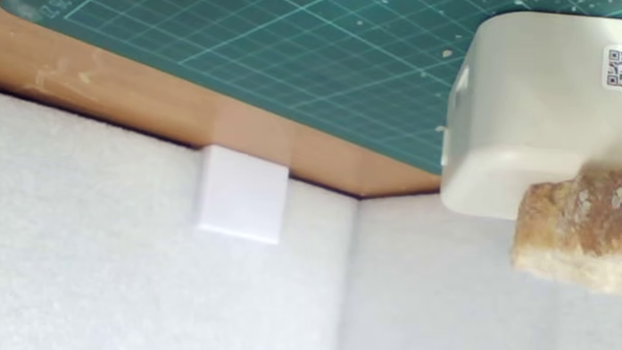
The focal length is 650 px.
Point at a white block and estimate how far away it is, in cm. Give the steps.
Position in the image: (241, 201)
Endpoints: (199, 187), (285, 201)
Size in the image = sqrt((285 - 199)^2 + (201 - 187)^2) = 87 px
True size ≈ 7.3 cm
Distance from the camera = focal length * true size / size in the image = 650 * 7.3 / 87 = 54.5 cm
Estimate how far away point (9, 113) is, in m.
0.422
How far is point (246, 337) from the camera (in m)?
0.531
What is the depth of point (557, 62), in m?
0.245
